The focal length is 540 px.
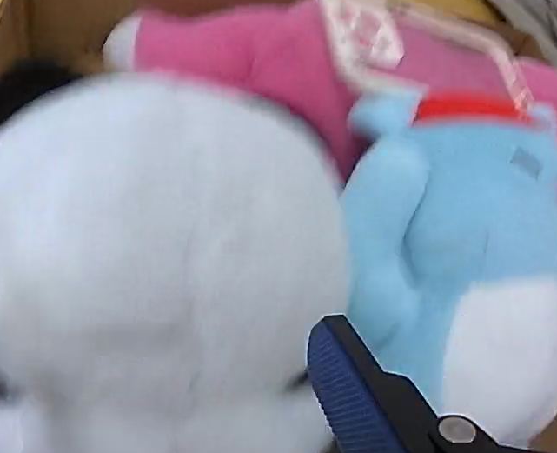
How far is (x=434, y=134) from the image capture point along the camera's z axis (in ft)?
0.738

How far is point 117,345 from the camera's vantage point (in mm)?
147

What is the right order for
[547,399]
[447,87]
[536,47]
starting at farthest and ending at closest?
[536,47] → [447,87] → [547,399]

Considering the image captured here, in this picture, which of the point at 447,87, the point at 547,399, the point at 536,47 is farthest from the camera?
the point at 536,47

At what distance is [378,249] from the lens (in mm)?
209

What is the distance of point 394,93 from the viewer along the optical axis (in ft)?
0.837

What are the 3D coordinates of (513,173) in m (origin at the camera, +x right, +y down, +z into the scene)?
(0.098, -0.019, 0.206)

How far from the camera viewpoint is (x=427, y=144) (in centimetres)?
22.2

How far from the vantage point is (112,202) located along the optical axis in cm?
14.7

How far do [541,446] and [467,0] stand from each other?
63.0 centimetres

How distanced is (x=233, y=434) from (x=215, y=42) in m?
0.232

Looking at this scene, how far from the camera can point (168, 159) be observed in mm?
155

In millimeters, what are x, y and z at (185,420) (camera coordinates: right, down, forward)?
(-27, 61, 161)

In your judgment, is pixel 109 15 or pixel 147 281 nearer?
pixel 147 281

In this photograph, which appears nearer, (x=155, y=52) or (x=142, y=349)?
(x=142, y=349)

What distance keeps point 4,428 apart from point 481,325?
17.6cm

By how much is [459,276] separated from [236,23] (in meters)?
0.210

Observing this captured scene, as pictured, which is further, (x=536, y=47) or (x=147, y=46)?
(x=536, y=47)

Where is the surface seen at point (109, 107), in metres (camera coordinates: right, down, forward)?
(-0.053, -0.038, 0.162)

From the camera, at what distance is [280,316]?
16.7 centimetres

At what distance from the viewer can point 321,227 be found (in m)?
0.184

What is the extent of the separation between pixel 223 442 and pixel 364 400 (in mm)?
89

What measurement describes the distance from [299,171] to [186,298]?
60mm
